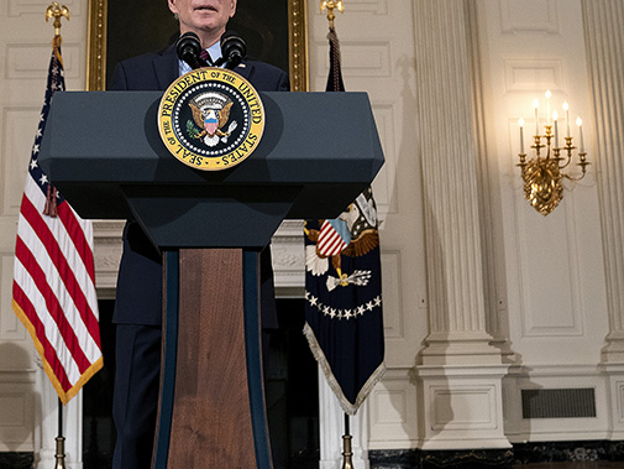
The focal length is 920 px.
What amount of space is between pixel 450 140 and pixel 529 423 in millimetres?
2010

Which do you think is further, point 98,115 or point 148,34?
point 148,34

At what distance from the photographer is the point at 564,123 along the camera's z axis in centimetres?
699

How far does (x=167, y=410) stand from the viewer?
1500 millimetres

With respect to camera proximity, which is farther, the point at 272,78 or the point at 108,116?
the point at 272,78

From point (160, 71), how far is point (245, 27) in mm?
4698

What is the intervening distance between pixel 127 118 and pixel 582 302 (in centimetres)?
583

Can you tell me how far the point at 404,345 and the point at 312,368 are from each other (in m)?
0.64

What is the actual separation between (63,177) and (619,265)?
19.7 ft

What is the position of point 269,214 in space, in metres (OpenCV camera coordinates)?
(-0.07, -0.03, 1.56)

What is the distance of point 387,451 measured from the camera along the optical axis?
6.16m

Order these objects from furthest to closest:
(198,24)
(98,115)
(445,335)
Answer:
(445,335) > (198,24) > (98,115)

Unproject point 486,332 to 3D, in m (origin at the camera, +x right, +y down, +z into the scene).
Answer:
(1.16, 0.65, 6.47)

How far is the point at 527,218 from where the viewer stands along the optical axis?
6866 millimetres

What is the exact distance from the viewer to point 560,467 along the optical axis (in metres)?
6.24

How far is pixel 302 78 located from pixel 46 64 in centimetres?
181

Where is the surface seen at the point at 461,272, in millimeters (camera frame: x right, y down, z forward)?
(999, 254, 6440)

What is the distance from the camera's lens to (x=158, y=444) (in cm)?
149

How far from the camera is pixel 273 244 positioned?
616 cm

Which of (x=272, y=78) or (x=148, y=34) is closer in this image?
(x=272, y=78)

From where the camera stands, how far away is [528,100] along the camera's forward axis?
7012 mm

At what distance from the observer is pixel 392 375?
6280mm

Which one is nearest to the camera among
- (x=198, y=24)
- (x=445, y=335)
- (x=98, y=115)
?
(x=98, y=115)
